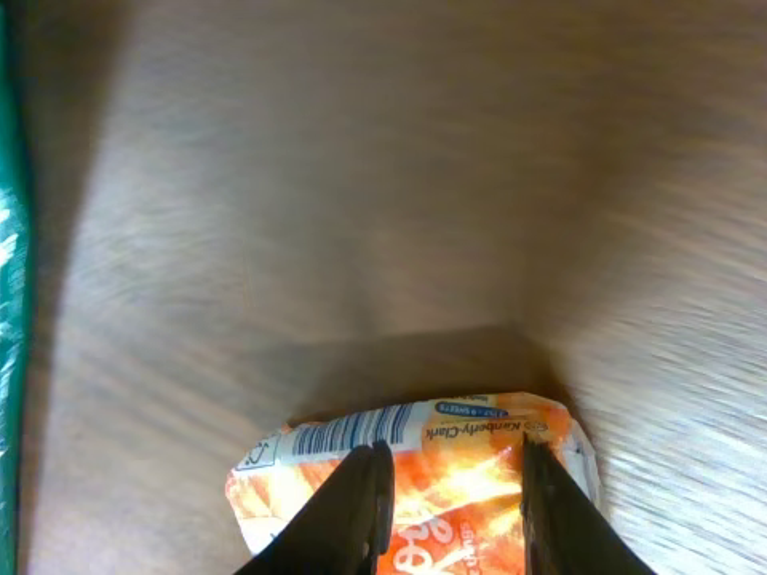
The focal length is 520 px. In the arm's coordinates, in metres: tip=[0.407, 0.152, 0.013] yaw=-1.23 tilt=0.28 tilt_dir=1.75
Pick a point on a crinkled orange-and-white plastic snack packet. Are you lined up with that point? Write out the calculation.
Crinkled orange-and-white plastic snack packet: pixel (453, 438)
Where the gripper would land: (446, 464)
Error right in the picture ≈ 0.000 m
Error up in the picture ≈ 0.004 m
Picture right, in the arm's axes = (cos(yaw), sin(yaw)) = (cos(-1.23), sin(-1.23)) = (0.334, -0.942)
Picture up, in the arm's axes = (-sin(yaw), cos(yaw)) = (0.942, 0.334)
Move = error right × picture right + error up × picture up = 0.000 × (0.334, -0.942) + 0.004 × (0.942, 0.334) = (0.004, 0.001) m
Target = tip + move = (0.407, 0.152) + (0.004, 0.001) = (0.411, 0.153) m
Distance to move = √(0.004² + 0.001²) = 0.004 m
Lined up (within 0.02 m)? 0.004 < 0.02, so yes
